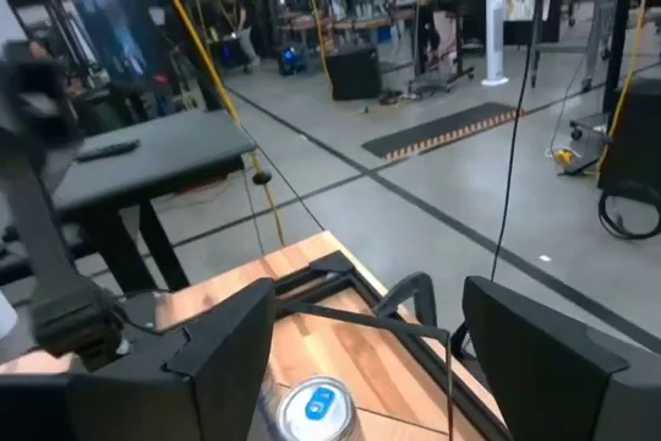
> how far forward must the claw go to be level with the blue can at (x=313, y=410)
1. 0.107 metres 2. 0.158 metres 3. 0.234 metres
1
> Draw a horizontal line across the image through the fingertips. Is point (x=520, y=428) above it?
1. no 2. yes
1
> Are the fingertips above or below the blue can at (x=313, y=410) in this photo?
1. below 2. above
2
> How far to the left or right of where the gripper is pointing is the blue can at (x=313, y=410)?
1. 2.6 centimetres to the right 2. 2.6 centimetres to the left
2
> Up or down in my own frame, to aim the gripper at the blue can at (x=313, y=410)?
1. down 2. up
1
